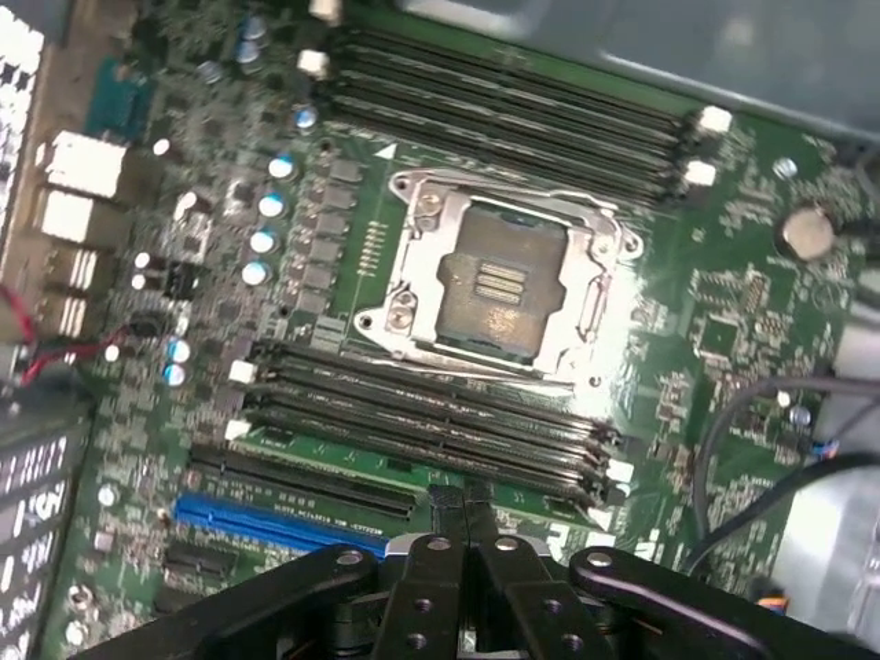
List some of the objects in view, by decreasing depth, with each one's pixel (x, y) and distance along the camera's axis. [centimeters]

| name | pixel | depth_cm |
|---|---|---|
| black memory slot | [524, 413] | 21.6 |
| black memory slot | [334, 431] | 21.6 |
| black memory slot | [369, 418] | 21.5 |
| black cable | [710, 443] | 21.3 |
| black expansion slot | [168, 600] | 21.1 |
| black expansion slot | [439, 96] | 20.9 |
| black memory slot | [180, 556] | 20.8 |
| blue expansion slot | [200, 510] | 20.6 |
| black memory slot | [292, 477] | 20.6 |
| cylindrical capacitor | [173, 374] | 20.5 |
| cylindrical capacitor | [179, 351] | 20.4 |
| cylindrical capacitor | [263, 241] | 20.4 |
| cylindrical capacitor | [256, 272] | 20.4 |
| cylindrical capacitor | [272, 205] | 20.2 |
| cylindrical capacitor | [282, 167] | 20.2 |
| green motherboard | [279, 165] | 20.2 |
| cylindrical capacitor | [248, 57] | 20.0 |
| cylindrical capacitor | [142, 281] | 19.9 |
| cylindrical capacitor | [145, 260] | 19.8 |

